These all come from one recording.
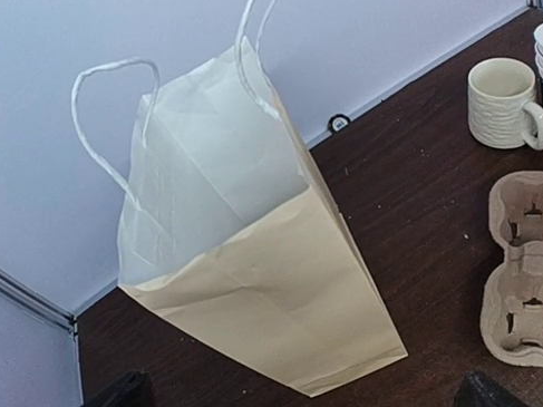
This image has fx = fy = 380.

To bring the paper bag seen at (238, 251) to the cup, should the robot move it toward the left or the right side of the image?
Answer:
Right
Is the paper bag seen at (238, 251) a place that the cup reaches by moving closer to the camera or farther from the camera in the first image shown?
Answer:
Closer
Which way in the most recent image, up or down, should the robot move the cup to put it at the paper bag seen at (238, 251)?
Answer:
Down
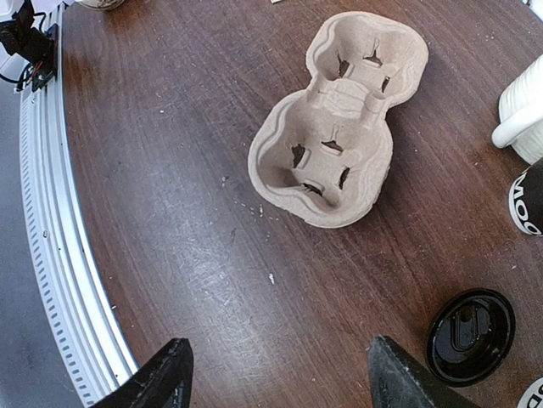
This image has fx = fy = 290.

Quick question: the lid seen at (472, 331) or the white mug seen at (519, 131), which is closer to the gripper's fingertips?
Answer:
The lid
